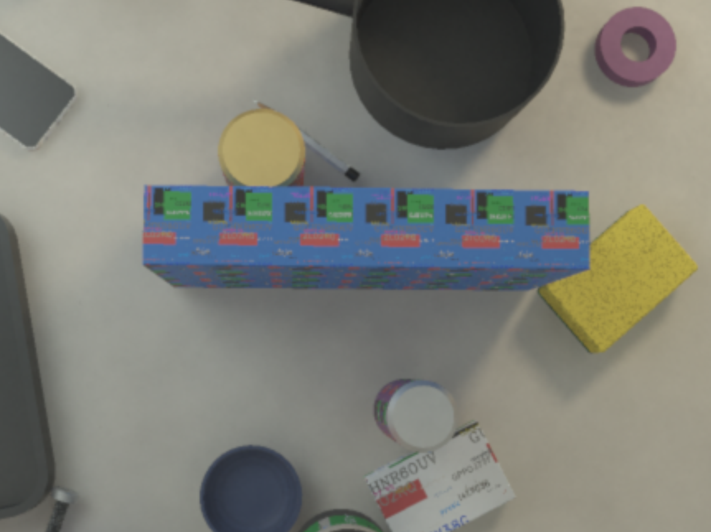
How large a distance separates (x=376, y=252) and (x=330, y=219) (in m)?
0.039

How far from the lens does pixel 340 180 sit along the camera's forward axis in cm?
90.6

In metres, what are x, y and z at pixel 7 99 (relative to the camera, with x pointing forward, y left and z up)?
(0.887, 0.299, 0.143)

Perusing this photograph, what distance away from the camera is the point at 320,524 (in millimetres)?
814

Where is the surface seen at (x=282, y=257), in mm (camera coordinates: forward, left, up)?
(703, 49, 6)

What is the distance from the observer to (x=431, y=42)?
91.9 centimetres

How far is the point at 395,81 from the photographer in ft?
2.997

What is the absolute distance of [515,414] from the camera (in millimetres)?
894

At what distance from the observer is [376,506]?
2.884 ft

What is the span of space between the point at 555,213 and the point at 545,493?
11.38 inches

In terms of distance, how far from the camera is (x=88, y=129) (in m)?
0.897

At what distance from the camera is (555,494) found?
0.889 meters

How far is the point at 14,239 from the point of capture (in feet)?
2.854

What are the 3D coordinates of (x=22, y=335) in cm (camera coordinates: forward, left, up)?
(84.7, 27.4, -5.7)
